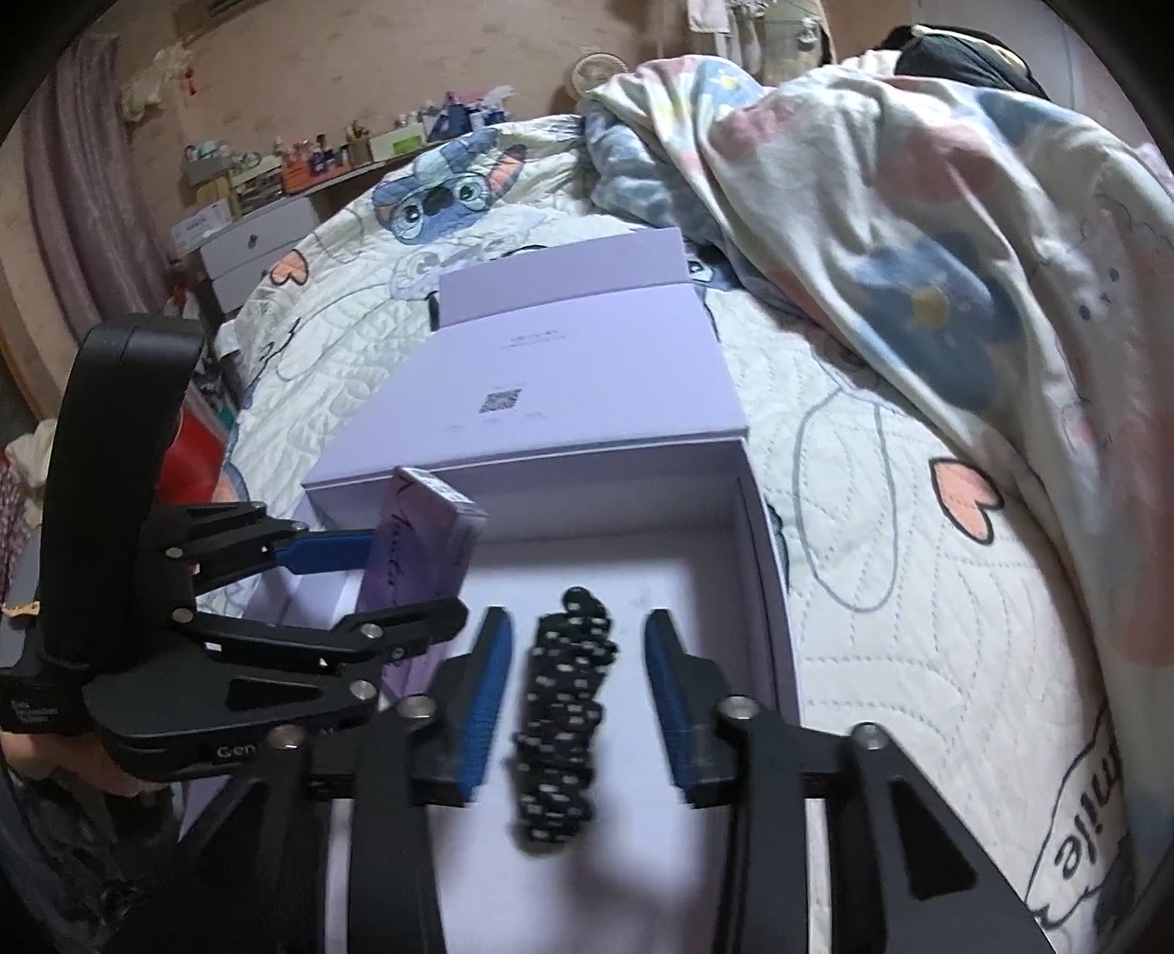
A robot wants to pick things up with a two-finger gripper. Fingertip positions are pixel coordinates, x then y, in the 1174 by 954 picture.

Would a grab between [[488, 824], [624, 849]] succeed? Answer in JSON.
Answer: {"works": false, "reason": "off_balance"}

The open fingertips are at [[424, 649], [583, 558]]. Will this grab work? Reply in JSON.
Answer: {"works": false, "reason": "misses"}

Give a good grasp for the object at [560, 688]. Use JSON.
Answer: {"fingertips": [[508, 707], [638, 725]]}

